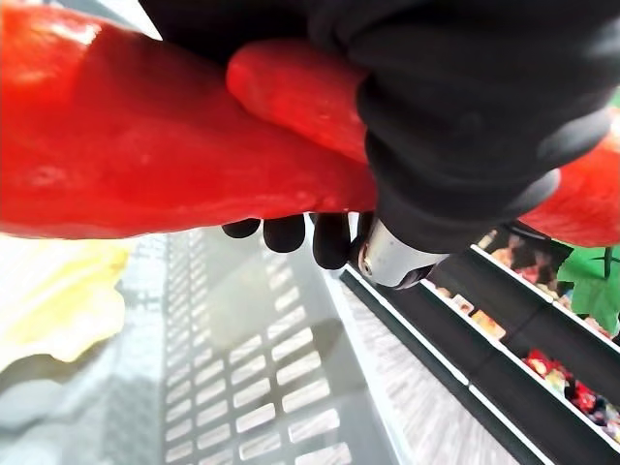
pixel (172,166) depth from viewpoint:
7 centimeters
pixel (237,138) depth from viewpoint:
7 centimeters
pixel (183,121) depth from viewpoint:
7 centimeters
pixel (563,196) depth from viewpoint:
9 centimeters
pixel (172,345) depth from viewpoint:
25 centimeters
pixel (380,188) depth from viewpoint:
7 centimeters
